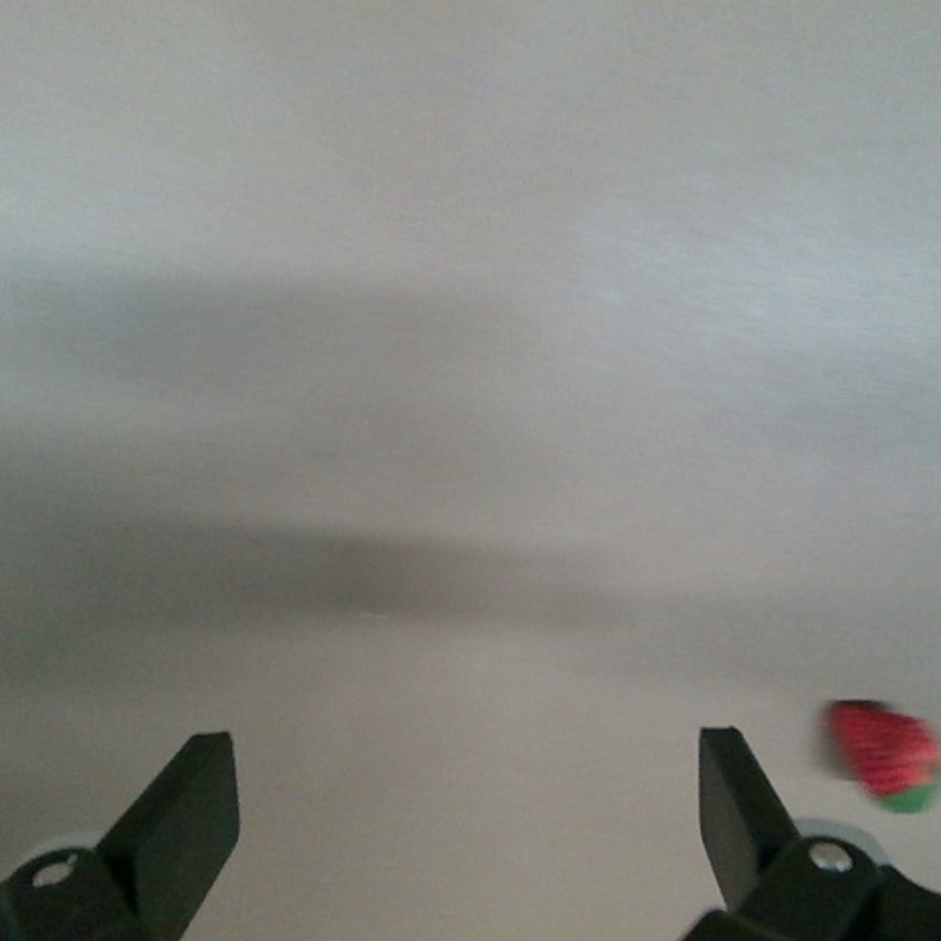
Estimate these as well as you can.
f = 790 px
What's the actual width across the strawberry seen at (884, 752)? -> The strawberry seen at (884, 752) has a width of 3.0 cm.
